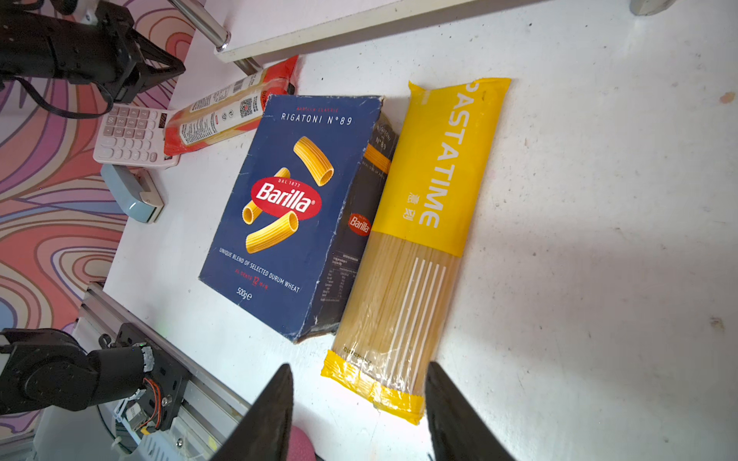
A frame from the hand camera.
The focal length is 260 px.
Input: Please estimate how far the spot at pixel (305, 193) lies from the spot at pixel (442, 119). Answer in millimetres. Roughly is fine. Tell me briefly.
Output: Approximately 136 mm.
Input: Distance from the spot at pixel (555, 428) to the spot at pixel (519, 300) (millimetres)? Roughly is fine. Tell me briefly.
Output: Looks like 77 mm.
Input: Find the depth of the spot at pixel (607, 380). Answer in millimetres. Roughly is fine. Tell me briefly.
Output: Estimated at 163 mm.
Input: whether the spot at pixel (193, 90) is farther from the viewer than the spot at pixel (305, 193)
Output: yes
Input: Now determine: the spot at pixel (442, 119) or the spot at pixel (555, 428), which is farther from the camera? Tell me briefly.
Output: The spot at pixel (442, 119) is more distant.
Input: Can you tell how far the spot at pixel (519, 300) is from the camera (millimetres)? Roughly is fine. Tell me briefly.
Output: Its depth is about 194 mm.
